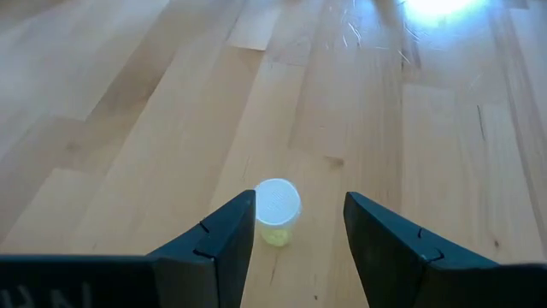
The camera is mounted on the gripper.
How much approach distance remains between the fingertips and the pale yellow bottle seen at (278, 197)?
1.4 in.
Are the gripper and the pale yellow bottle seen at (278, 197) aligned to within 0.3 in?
No.
